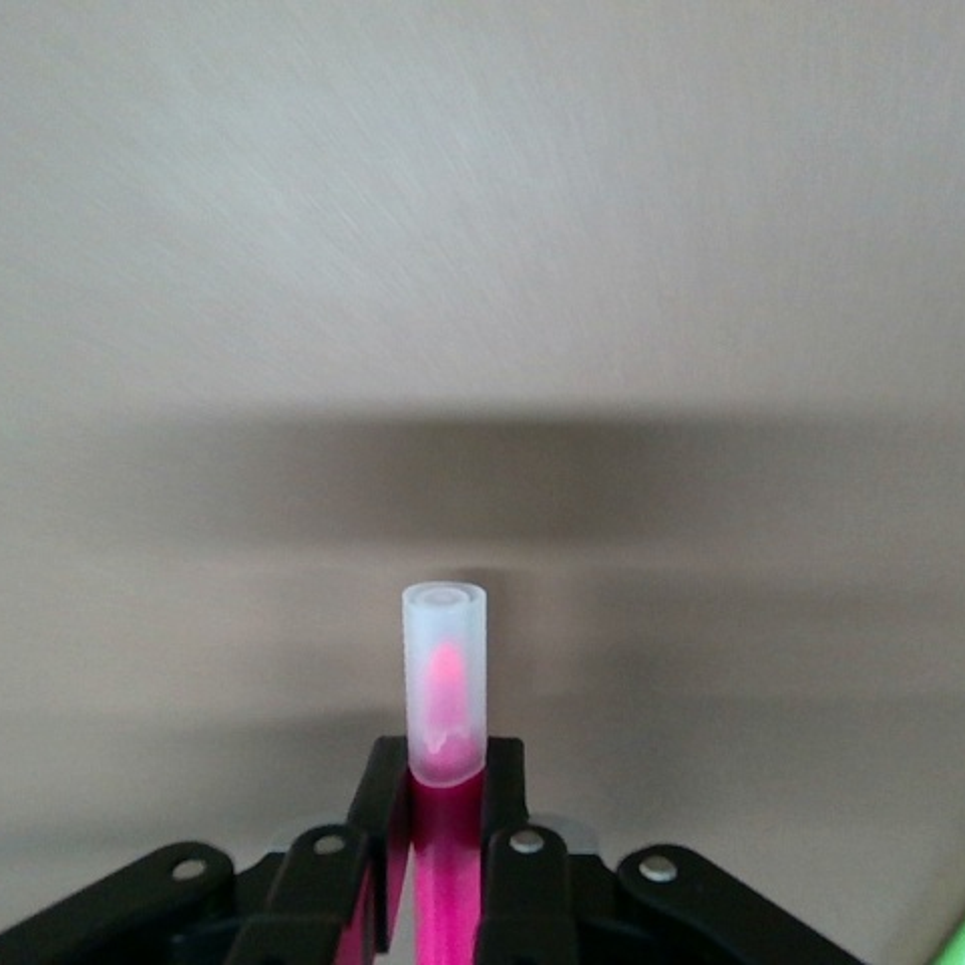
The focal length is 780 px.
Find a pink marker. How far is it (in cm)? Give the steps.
Position in the image: (445, 674)
Edges: (411, 774), (481, 774)
Size in the image = 481 − 411 = 70 px
Real size ≈ 1.3 cm
Depth = focal length × real size / size in the image = 780 × 1.3 / 70 = 14.5 cm
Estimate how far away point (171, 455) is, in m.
0.16
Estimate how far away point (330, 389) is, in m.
0.16
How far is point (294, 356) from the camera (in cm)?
15.6
